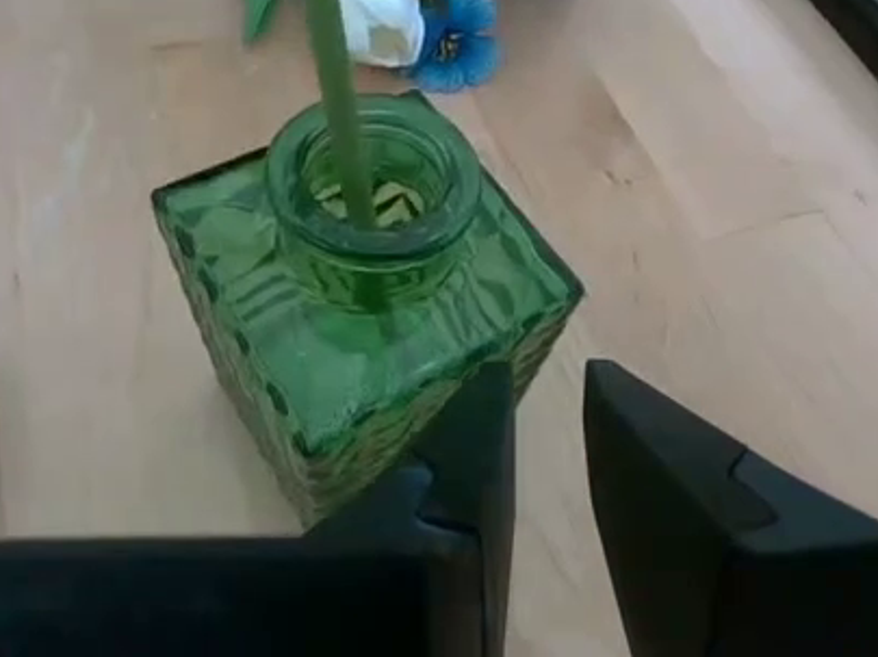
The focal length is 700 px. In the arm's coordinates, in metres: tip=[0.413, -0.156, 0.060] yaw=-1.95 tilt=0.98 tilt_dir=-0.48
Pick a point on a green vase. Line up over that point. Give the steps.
Green vase: at (352, 317)
Going straight down, the gripper lands at: (490, 507)
Error right in the picture ~ -0.030 m
Error up in the picture ~ 0.006 m
Picture right, in the arm's axes = (cos(yaw), sin(yaw)) = (cos(-1.95), sin(-1.95)) = (-0.370, -0.929)
Picture up, in the arm's axes = (-sin(yaw), cos(yaw)) = (0.929, -0.370)
Move = error right * picture right + error up * picture up = -0.030 * (-0.370, -0.929) + 0.006 * (0.929, -0.370) = (0.017, 0.026) m
Goal = tip + move = (0.413, -0.156) + (0.017, 0.026) = (0.430, -0.130) m
Distance to move = sqrt(0.017**2 + 0.026**2) = 0.031 m
Lined up before moving (within 0.02 m)? 0.031 >= 0.02, so no
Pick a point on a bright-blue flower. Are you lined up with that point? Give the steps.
Bright-blue flower: at (458, 61)
Going straight down, the gripper lands at: (490, 507)
Error right in the picture ~ -0.012 m
Error up in the picture ~ 0.137 m
Picture right, in the arm's axes = (cos(yaw), sin(yaw)) = (cos(-1.95), sin(-1.95)) = (-0.370, -0.929)
Picture up, in the arm's axes = (-sin(yaw), cos(yaw)) = (0.929, -0.370)
Move = error right * picture right + error up * picture up = -0.012 * (-0.370, -0.929) + 0.137 * (0.929, -0.370) = (0.132, -0.040) m
Goal = tip + move = (0.413, -0.156) + (0.132, -0.040) = (0.545, -0.196) m
Distance to move = sqrt(0.132**2 + (-0.040)**2) = 0.138 m
Lined up (within 0.02 m)? 0.138 >= 0.02, so no
